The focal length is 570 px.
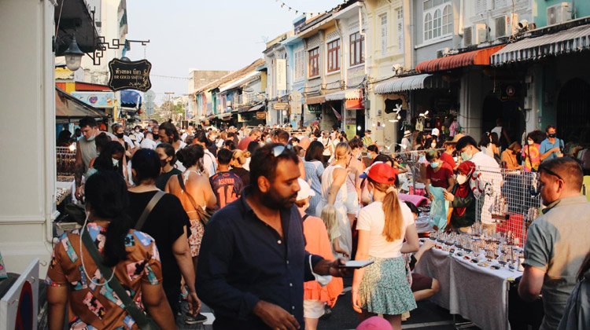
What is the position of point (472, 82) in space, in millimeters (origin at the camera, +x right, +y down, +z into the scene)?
(5430, -2540, 17375)

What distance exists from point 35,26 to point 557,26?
10.8 m

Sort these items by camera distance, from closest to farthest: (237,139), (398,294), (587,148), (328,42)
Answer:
(398,294), (587,148), (237,139), (328,42)

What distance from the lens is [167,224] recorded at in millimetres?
4375

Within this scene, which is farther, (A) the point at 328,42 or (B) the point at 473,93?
(A) the point at 328,42

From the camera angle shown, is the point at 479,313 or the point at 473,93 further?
the point at 473,93

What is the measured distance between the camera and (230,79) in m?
62.8

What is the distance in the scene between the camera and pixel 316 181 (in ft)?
27.6

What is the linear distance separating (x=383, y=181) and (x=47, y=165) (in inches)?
157

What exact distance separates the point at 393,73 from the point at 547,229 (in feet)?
63.8

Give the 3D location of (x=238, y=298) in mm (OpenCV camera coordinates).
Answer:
(-274, 649, 2762)

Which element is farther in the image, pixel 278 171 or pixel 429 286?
pixel 429 286

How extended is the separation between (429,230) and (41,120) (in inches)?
224

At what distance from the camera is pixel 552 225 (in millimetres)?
3709

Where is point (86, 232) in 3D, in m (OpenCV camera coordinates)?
(-1.17, 0.38, 3.19)

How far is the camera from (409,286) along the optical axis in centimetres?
502

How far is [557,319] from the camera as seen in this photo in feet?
12.1

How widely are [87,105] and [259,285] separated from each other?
13300 mm

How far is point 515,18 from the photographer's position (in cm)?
1431

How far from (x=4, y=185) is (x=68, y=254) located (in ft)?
12.7

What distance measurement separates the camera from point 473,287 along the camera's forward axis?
243 inches

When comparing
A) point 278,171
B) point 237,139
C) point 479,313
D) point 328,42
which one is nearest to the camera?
point 278,171

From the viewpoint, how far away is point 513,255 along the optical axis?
20.1 feet
